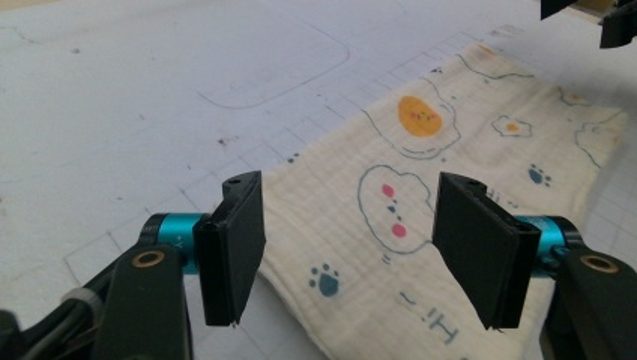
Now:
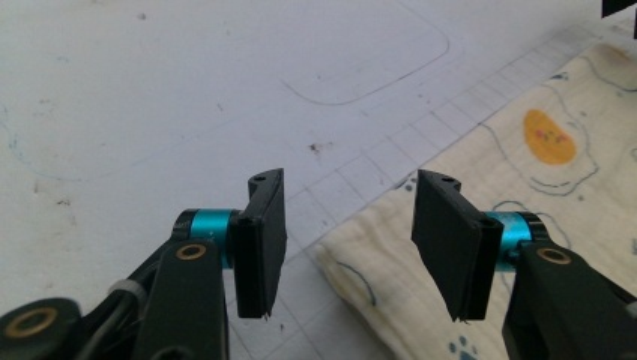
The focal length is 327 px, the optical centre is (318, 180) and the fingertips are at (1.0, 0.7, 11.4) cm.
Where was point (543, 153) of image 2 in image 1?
[414, 129]
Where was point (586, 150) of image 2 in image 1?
[453, 124]
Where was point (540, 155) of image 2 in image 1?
[411, 130]
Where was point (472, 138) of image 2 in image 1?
[351, 121]
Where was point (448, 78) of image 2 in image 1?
[345, 80]
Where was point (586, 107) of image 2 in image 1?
[457, 92]
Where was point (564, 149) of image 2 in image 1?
[433, 124]
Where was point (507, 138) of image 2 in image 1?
[381, 119]
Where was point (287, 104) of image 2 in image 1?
[202, 110]
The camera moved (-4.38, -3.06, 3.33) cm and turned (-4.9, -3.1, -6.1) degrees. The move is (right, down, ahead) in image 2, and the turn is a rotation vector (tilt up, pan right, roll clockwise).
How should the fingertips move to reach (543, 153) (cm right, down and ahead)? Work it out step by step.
In image 1: (414, 129)
Lens distortion: small
With the camera's turn undone = (414, 129) rotated by (4.9, 3.1, 6.1) degrees = (442, 111)
Shift in x = 442 − 543 = -101 px
Pixels from centre = 442 − 318 = 124 px
Depth = (focal length × move right − pixels from centre × move ahead) ÷ shift = (327 × (-4.38) − 124 × 3.33) ÷ (-101) = (-1432.26 − 412.92) ÷ (-101) = -1845.18 ÷ (-101) = 18.3 cm
Right of the camera = (x − centre x) × depth ÷ focal length = (543 − 318) × 18.3 ÷ 327 = 12.6 cm
Down from the camera = (y − centre y) × depth ÷ focal length = (153 − 180) × 18.3 ÷ 327 = -1.5 cm
From the fingertips = (right, down, depth) − fingertips = (12.6, -1.5, 18.3) − (1.0, 0.7, 11.4) = (11.6, -2.2, 6.9) cm
If I closed now, would that point be between the fingertips? no
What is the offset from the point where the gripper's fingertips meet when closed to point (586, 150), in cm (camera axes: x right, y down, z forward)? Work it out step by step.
In image 1: (453, 124)
Lens distortion: small
With the camera's turn undone = (453, 124) rotated by (4.9, 3.1, 6.1) degrees = (484, 109)
Shift in x = 484 − 586 = -102 px
Pixels from centre = 484 − 318 = 166 px
Depth = (focal length × move right − pixels from centre × move ahead) ÷ shift = (327 × (-4.38) − 166 × 3.33) ÷ (-102) = (-1432.26 − 552.78) ÷ (-102) = -1985.04 ÷ (-102) = 19.5 cm
Right of the camera ≈ 16.2 cm
Down from the camera ≈ -1.8 cm
From the fingertips = (right, down, depth) − fingertips = (16.2, -1.8, 19.5) − (1.0, 0.7, 11.4) = (15.2, -2.5, 8.1) cm
If I closed now, would that point be between the fingertips? no
